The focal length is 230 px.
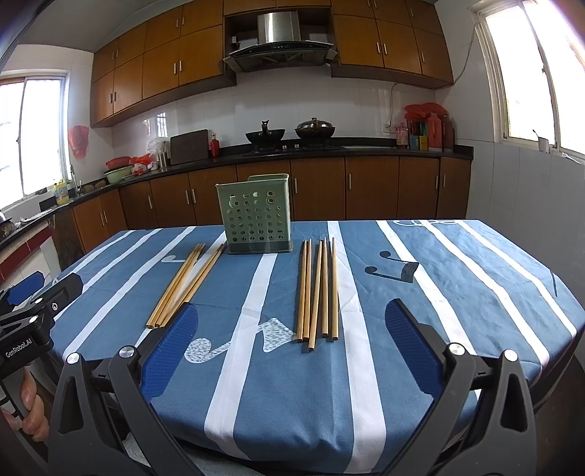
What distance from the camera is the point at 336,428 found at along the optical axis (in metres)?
0.138

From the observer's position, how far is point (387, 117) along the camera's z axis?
182.1 centimetres

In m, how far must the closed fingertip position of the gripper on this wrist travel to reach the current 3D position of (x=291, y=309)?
0.172

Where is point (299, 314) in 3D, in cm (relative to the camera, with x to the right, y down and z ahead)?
(0.9, 9.7, 27.4)

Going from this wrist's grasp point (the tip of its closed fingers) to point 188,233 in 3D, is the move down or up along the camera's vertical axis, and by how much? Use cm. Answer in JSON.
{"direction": "up", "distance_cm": 4.9}

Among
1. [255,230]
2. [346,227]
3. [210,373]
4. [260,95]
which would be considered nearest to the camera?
[210,373]

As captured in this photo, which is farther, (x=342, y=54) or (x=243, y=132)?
(x=243, y=132)

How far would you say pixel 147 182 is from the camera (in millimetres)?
1526

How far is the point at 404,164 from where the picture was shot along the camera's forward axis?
1462mm

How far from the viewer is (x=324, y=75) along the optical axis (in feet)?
5.557

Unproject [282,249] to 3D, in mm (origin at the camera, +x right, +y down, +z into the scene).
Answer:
(-20, 23, 443)

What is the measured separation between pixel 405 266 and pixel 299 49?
173.0 centimetres

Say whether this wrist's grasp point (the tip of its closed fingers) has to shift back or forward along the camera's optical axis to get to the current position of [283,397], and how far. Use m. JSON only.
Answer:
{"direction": "forward", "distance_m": 0.043}

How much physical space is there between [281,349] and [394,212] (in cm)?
162.9

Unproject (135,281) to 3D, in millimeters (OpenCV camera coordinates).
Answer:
(-306, 85, 357)

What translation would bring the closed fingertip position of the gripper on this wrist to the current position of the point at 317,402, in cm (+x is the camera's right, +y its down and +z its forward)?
(2.2, 11.3, 3.6)

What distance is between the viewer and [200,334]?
0.249m

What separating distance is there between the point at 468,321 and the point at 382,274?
0.535 ft

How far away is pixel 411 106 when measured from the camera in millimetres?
1693

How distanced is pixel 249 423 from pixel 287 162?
4.931 ft

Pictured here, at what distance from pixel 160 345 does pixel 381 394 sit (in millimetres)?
194

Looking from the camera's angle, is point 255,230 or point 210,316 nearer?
point 210,316

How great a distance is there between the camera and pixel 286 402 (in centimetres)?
16.6

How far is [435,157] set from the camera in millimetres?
1419

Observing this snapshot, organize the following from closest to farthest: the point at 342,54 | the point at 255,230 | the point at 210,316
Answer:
1. the point at 210,316
2. the point at 255,230
3. the point at 342,54

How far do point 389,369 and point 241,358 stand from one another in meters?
0.158
